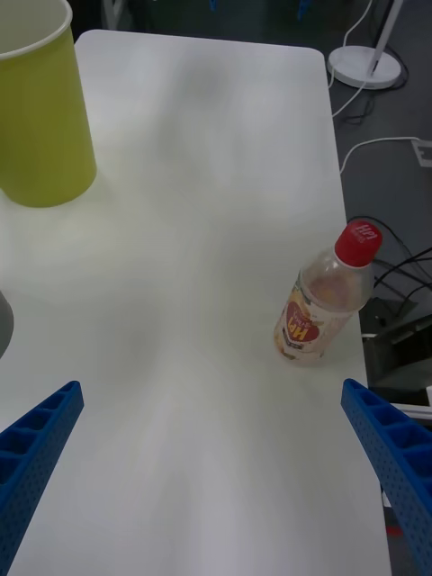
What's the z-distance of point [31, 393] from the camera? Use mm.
That's 407 millimeters.
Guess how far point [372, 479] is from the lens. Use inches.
It's about 14.6 inches away.
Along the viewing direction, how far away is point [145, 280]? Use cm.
Around 49.5 centimeters.
